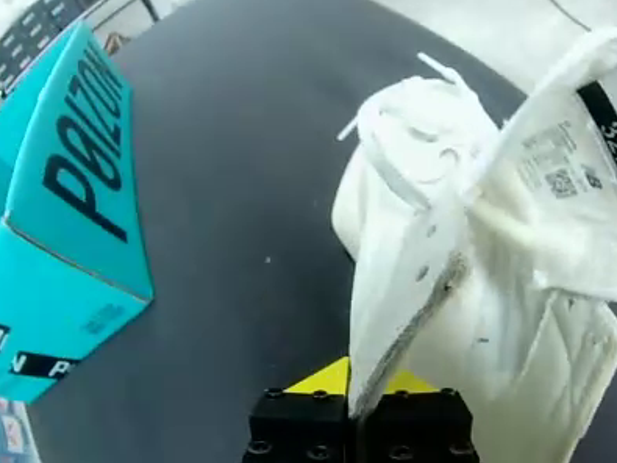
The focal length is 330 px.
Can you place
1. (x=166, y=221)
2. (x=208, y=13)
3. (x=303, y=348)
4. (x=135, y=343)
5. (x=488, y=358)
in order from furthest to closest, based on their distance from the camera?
(x=208, y=13)
(x=166, y=221)
(x=135, y=343)
(x=303, y=348)
(x=488, y=358)

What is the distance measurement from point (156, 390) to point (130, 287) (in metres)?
0.09

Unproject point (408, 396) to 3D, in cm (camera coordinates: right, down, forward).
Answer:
(2.7, 4.8, 8.4)

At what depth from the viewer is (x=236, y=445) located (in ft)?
0.65

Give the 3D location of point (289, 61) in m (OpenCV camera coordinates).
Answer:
(-0.029, -0.202, 0.360)

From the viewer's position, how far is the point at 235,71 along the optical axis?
38.3cm

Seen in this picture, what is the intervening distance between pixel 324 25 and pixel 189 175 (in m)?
0.27

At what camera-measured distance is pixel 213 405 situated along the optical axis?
0.21 metres

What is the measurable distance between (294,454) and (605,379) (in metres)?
0.17

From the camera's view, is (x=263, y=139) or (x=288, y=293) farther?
(x=263, y=139)

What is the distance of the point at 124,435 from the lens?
22.2 cm

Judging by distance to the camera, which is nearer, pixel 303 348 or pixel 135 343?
pixel 303 348

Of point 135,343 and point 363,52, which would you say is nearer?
point 135,343

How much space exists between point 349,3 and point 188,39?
28.2cm

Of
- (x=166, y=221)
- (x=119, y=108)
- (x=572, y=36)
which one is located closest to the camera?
(x=166, y=221)

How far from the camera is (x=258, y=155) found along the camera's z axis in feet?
0.99

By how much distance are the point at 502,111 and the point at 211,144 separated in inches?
11.42

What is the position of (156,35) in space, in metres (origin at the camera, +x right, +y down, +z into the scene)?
(-0.337, -0.403, 0.554)

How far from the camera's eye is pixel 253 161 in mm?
299

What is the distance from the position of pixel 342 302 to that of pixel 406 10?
210.2 centimetres

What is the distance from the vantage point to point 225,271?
258mm

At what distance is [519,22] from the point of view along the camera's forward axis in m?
1.42

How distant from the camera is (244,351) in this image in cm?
22.7
